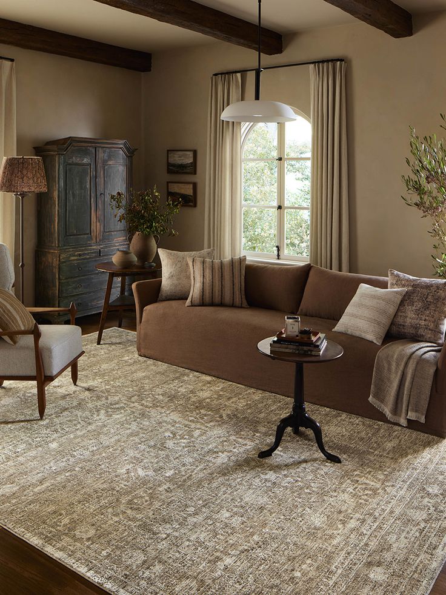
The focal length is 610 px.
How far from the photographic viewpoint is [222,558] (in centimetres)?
246

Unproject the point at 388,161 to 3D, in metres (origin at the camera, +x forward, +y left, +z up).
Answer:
(5.61, -1.52, 1.25)

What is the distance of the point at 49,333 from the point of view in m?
4.08

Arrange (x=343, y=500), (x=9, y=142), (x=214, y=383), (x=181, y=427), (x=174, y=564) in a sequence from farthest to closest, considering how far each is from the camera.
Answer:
(x=9, y=142)
(x=214, y=383)
(x=181, y=427)
(x=343, y=500)
(x=174, y=564)

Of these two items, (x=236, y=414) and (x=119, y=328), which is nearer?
(x=236, y=414)

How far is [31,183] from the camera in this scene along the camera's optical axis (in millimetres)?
5430

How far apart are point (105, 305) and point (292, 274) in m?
1.75

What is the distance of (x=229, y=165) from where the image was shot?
21.7ft

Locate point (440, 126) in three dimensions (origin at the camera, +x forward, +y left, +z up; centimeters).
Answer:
(493, -176, 138)

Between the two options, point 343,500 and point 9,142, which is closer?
point 343,500

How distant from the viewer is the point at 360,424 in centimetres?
383

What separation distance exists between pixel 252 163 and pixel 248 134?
1.05 ft

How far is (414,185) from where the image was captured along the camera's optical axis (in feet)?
16.2

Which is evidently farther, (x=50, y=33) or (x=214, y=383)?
(x=50, y=33)

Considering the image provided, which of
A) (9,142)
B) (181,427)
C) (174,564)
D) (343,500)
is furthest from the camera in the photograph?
(9,142)

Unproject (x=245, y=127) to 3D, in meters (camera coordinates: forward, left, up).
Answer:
(6.67, -0.24, 1.86)

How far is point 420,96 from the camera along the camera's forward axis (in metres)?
5.36

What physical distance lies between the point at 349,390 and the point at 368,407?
0.16m

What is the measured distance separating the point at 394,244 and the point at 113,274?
8.57 ft

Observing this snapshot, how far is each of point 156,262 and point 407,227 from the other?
3.15 m

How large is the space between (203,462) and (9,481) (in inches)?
39.4

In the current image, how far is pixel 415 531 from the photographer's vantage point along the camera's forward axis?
268cm

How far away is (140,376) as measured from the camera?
4.70 meters
